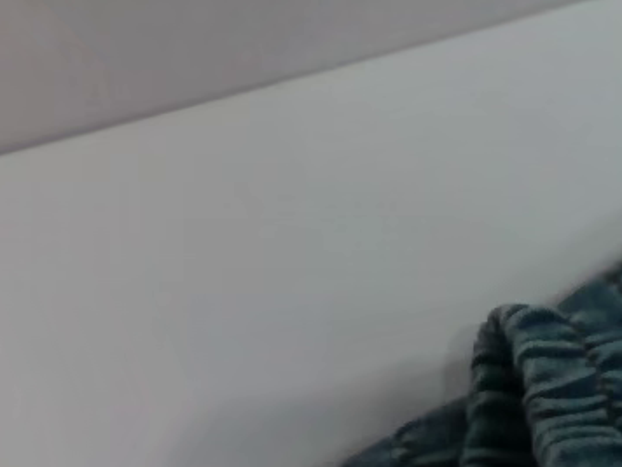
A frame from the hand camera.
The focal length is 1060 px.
So how far away from us is the point at (60, 408) in this picture? Round it.
Answer: Close to 27 centimetres.
distance camera the point at (490, 86)
Round it.
Answer: 33 centimetres, roughly.
Determine whether the point at (147, 249) is located at a distance greater than 13 centimetres from the camera. (Y/N)
Answer: Y
Next, the distance between the point at (371, 214) and the point at (60, 408). Round it.
Answer: roughly 10 centimetres
